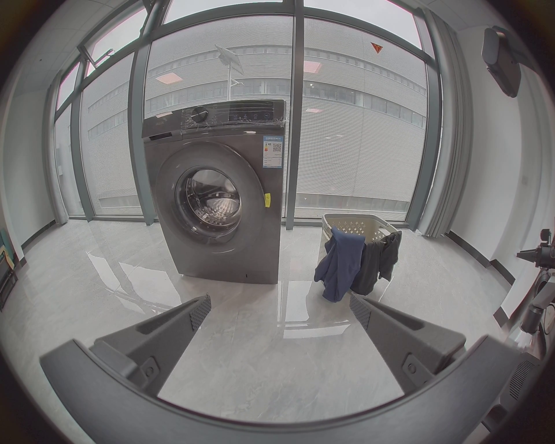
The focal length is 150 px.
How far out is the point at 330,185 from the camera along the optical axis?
1318 mm

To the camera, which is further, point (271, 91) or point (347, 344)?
point (271, 91)

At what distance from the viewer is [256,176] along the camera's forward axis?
0.48 m

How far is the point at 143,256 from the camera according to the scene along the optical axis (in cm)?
87.9

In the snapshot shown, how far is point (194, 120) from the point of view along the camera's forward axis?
0.41 m

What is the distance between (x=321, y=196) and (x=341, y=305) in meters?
0.97

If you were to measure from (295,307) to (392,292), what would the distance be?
58.2 centimetres

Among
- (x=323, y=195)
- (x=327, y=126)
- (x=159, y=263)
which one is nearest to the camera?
(x=159, y=263)

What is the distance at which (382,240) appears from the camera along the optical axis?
614mm

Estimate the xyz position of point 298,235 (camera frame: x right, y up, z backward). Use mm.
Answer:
(176, -115, -1253)

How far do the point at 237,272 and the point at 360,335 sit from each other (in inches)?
25.51

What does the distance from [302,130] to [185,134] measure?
960 millimetres

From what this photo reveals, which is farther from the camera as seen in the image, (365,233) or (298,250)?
(298,250)

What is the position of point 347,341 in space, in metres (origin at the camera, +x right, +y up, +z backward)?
(0.291, -0.493, -0.486)

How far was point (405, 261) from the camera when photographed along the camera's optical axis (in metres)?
0.92

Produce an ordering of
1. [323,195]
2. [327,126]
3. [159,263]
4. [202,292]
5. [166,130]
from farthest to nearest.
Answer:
[323,195]
[327,126]
[159,263]
[202,292]
[166,130]

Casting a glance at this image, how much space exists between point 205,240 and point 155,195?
1.026ft

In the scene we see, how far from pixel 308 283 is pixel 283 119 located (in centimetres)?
77.5

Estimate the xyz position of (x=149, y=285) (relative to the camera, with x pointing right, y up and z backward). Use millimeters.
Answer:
(-741, -368, -668)

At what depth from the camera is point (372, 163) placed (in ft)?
4.01

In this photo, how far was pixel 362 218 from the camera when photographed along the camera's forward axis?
81.8 centimetres

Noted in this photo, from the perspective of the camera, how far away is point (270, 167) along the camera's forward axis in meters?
0.50

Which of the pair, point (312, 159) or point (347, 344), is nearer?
point (347, 344)
